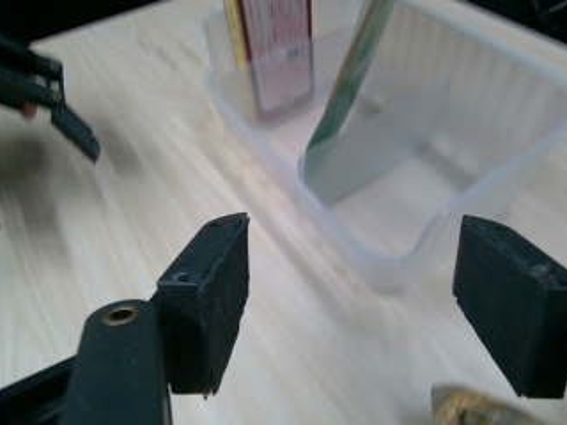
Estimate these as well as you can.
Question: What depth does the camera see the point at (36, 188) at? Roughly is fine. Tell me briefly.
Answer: I'd say 324 mm.

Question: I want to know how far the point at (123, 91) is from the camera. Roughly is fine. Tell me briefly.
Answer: Depth: 398 mm.

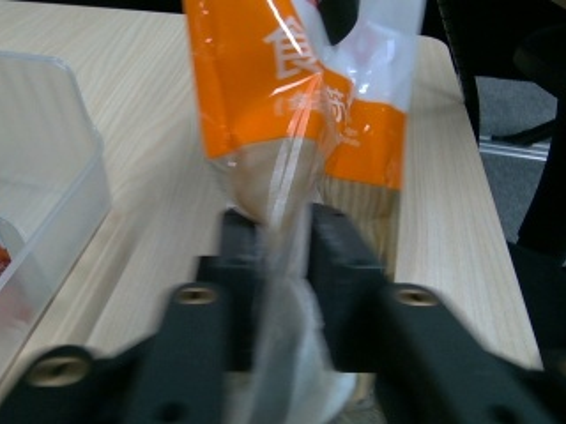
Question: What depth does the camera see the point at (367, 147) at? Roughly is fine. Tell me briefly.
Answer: I'd say 138 mm.

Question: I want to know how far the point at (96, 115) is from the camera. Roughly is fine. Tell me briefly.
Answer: Depth: 316 mm.

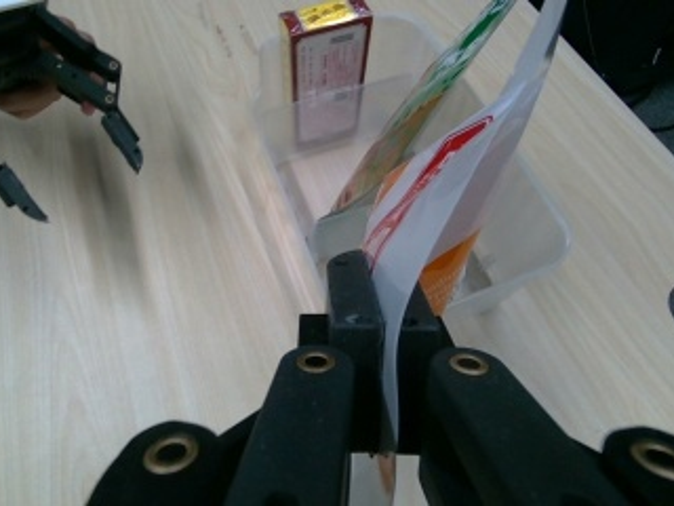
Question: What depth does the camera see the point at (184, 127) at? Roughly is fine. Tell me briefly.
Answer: I'd say 413 mm.

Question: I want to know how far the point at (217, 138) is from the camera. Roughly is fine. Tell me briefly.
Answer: Depth: 408 mm.

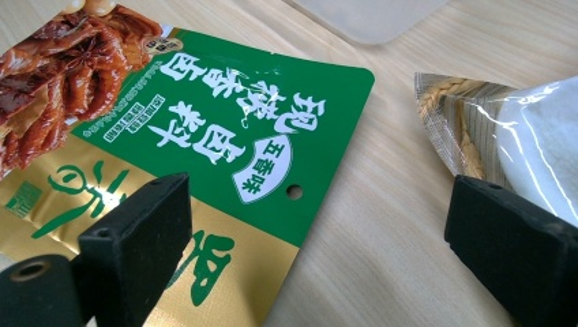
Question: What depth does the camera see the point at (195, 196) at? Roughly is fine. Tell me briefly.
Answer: I'd say 139 mm.

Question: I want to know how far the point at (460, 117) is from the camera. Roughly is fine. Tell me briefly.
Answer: Depth: 135 mm.

